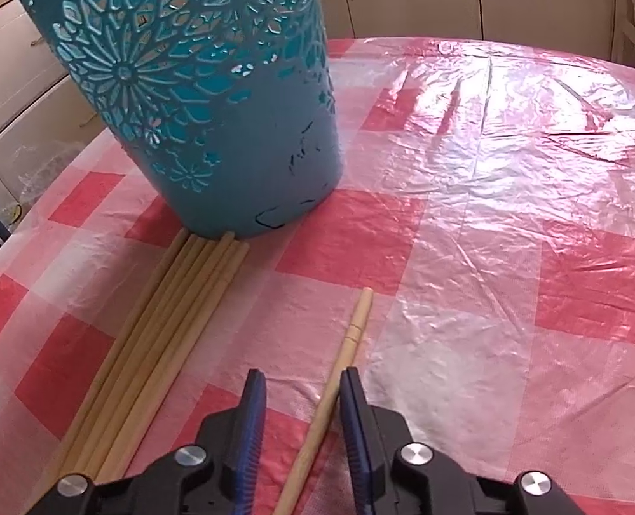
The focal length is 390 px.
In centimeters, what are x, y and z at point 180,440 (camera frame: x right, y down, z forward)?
(-5.1, 6.7, 12.7)

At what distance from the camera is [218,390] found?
138 millimetres

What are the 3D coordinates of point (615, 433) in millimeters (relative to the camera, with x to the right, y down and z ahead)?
(98, 54, 90)

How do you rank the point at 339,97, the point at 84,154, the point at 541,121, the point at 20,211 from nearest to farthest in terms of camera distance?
the point at 541,121
the point at 339,97
the point at 84,154
the point at 20,211

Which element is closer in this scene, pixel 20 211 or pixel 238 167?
pixel 238 167

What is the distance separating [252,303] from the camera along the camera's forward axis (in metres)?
0.164

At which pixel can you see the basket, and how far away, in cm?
(203, 84), 12.6 cm

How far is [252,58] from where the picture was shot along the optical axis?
127 mm

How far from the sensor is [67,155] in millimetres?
877

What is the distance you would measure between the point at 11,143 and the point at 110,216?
98.7 cm

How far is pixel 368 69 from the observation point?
0.291 m

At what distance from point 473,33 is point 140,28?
107.1 centimetres

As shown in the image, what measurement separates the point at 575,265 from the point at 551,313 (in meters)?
0.028

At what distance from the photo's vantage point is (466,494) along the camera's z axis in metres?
0.063

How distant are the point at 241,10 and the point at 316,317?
11.8 cm

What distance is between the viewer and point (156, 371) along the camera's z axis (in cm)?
14.8

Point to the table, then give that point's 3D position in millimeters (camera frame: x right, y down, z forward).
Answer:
(559, 256), at (101, -2, 142)

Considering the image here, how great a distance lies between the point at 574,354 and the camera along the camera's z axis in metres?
0.113

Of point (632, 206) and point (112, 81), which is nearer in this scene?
point (112, 81)
